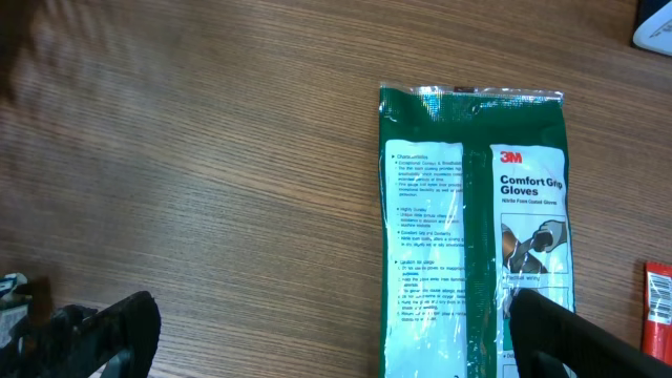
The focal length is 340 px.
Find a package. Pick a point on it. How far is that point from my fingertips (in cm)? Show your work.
Where the fingertips would meet: at (334, 310), depth ≈ 9.5 cm
Package: at (475, 163), depth ≈ 23.0 cm
Forward = object depth - fingertip depth = 23.0 - 9.5 = 13.5 cm
Right of the fingertips ≈ 9.4 cm
Down from the fingertips ≈ -5.2 cm
Straight-line distance = sqrt(forward^2 + right^2 + down^2) = sqrt(13.5^2 + 9.4^2 + (-5.2)^2) = 17.3 cm
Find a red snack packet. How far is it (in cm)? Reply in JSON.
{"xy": [656, 342], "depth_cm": 22.8}
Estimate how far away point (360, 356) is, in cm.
22.3
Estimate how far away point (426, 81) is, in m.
0.250
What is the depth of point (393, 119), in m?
0.239
